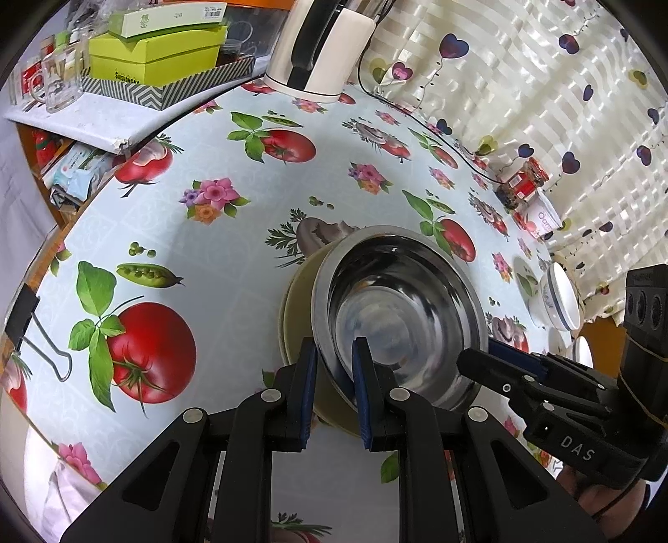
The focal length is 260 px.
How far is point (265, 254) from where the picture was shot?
7.68 inches

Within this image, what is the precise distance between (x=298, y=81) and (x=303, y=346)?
1.307ft

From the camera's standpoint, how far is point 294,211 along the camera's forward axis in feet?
0.738

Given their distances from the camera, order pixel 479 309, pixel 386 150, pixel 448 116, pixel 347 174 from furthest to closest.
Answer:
pixel 448 116
pixel 386 150
pixel 347 174
pixel 479 309

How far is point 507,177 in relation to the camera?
1.742ft

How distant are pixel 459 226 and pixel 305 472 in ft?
1.133

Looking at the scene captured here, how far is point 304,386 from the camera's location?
3.33 inches

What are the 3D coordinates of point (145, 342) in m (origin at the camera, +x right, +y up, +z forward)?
(-0.122, -0.041, 0.132)

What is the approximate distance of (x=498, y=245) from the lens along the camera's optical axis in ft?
1.192

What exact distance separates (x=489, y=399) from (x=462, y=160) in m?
0.509

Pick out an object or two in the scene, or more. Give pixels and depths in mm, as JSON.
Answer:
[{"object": "olive plate", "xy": [297, 309], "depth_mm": 149}]

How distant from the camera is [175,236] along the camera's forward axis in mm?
171

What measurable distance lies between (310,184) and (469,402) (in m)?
0.237

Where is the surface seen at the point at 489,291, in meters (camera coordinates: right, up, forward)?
(0.205, -0.014, 0.291)

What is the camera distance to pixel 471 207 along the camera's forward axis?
37.9 cm

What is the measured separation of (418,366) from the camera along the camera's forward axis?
17.1cm

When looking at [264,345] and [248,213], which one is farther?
[248,213]

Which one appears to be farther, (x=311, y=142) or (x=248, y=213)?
(x=311, y=142)
